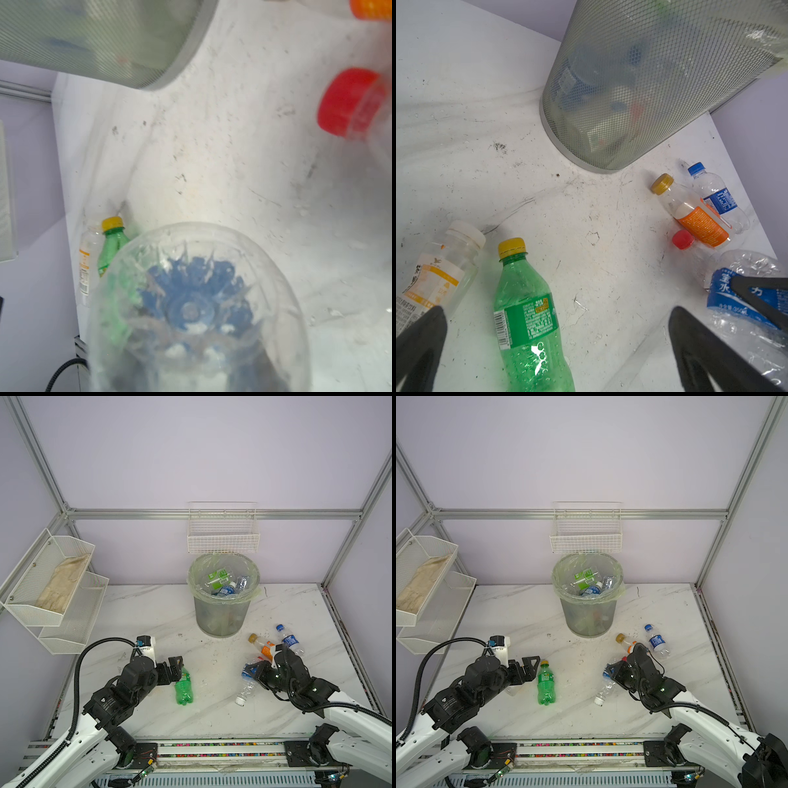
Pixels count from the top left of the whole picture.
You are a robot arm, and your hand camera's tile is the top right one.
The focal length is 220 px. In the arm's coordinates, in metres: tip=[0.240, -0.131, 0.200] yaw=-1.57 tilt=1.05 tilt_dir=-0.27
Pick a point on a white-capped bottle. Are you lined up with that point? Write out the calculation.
White-capped bottle: pixel (427, 286)
Spot straight below the gripper: (484, 328)
Error right in the image ≈ -0.059 m
Error up in the image ≈ 0.027 m
Image right, in the arm's axes = (cos(yaw), sin(yaw)) = (cos(-1.57), sin(-1.57)) = (0.001, -1.000)
Image up, in the arm's axes = (-sin(yaw), cos(yaw)) = (1.000, 0.001)
Move = error right × image right + error up × image up = -0.059 × (0.001, -1.000) + 0.027 × (1.000, 0.001) = (0.027, 0.059) m
New position = tip + move = (0.240, -0.131) + (0.027, 0.059) = (0.267, -0.072) m
Distance to move = √(0.027² + 0.059²) = 0.065 m
Lined up (within 0.02 m)? 0.065 ≥ 0.02, so no
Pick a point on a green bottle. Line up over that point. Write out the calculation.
Green bottle: pixel (526, 320)
Spot straight below the gripper: (484, 328)
Error right in the image ≈ 0.027 m
Error up in the image ≈ 0.005 m
Image right, in the arm's axes = (cos(yaw), sin(yaw)) = (cos(-1.57), sin(-1.57)) = (0.001, -1.000)
Image up, in the arm's axes = (-sin(yaw), cos(yaw)) = (1.000, 0.001)
Move = error right × image right + error up × image up = 0.027 × (0.001, -1.000) + 0.005 × (1.000, 0.001) = (0.005, -0.027) m
New position = tip + move = (0.240, -0.131) + (0.005, -0.027) = (0.245, -0.158) m
Distance to move = √(0.005² + (-0.027)²) = 0.027 m
Lined up to begin with (within 0.02 m)? 0.027 ≥ 0.02, so no
